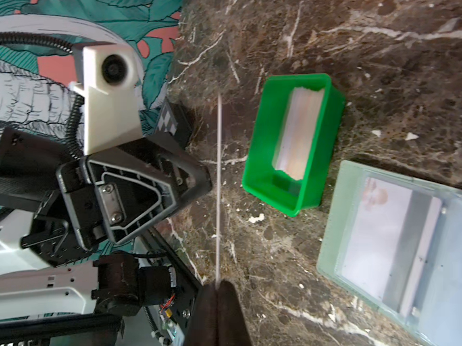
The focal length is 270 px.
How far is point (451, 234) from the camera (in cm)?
18.3
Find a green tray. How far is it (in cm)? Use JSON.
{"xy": [272, 190], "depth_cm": 31.2}
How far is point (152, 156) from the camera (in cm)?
21.6
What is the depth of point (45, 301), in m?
0.395
